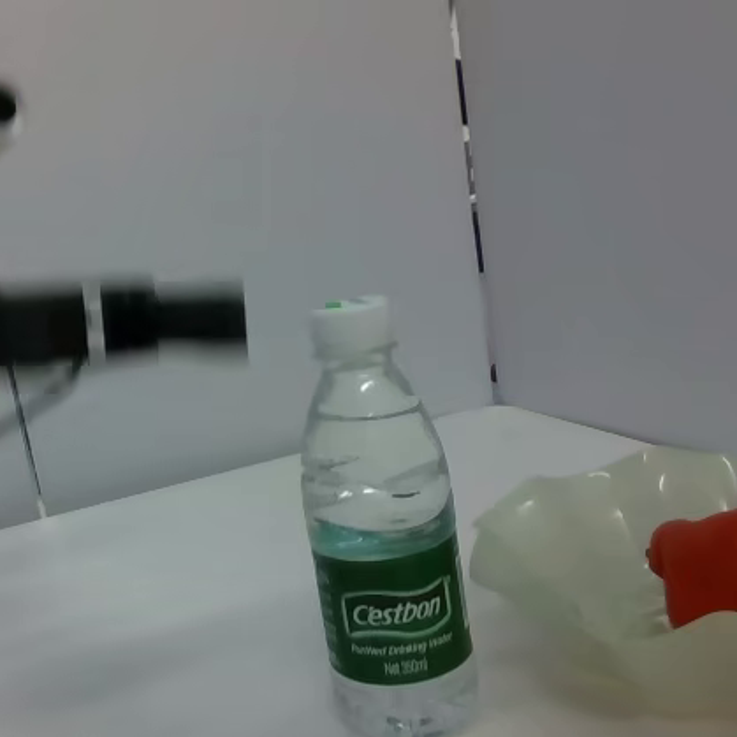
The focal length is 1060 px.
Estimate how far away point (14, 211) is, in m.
0.830
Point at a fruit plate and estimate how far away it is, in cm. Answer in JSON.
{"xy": [561, 544], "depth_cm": 52.7}
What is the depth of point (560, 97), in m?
0.761
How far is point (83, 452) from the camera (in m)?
0.882
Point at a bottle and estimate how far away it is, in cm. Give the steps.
Pixel: (379, 509)
Opposite edges: (308, 533), (452, 511)
Apparent span = √((452 - 308)² + (533 - 511)²) = 146 px
Physical span ≈ 5.7 cm
Depth = focal length × physical span / apparent span = 1060 × 5.7 / 146 = 41.4 cm
